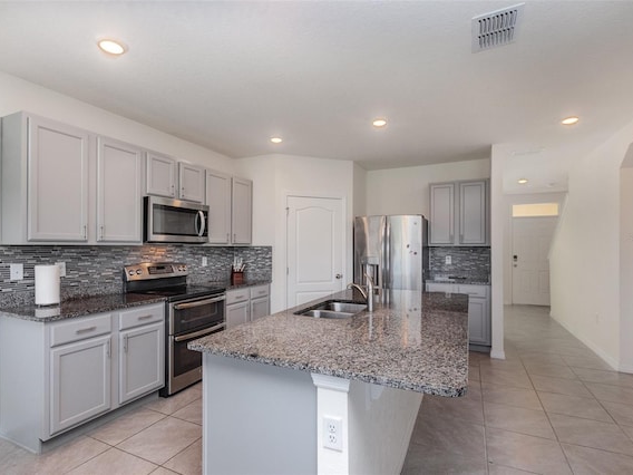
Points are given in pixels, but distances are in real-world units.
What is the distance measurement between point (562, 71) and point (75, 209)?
3.52 metres

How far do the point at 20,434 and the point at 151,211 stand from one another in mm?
1763

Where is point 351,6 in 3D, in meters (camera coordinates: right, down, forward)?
(0.17, -1.13, 1.72)

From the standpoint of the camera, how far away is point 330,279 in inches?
183

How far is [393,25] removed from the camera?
1.87 metres

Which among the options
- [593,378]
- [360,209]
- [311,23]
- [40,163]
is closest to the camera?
[311,23]

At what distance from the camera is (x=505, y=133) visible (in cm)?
364

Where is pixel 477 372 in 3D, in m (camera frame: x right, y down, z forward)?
(1.65, 1.39, 3.61)

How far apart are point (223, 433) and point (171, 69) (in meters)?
2.20

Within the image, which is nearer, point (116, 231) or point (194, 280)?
point (116, 231)

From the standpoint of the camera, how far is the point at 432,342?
155 centimetres

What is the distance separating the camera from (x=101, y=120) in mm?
2999

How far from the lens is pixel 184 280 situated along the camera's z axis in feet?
12.6

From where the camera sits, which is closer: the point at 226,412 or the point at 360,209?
the point at 226,412

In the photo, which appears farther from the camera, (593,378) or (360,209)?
(360,209)

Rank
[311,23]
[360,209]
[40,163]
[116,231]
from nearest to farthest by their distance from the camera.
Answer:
[311,23], [40,163], [116,231], [360,209]

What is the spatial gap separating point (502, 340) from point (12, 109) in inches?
198

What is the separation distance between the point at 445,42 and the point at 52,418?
3.28m

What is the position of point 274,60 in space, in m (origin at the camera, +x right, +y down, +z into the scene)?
(-0.27, -1.12, 2.21)

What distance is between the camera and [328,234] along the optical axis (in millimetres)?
4656

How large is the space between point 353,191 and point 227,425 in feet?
12.0

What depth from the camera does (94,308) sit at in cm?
241

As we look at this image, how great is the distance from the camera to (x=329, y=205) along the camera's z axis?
15.3ft
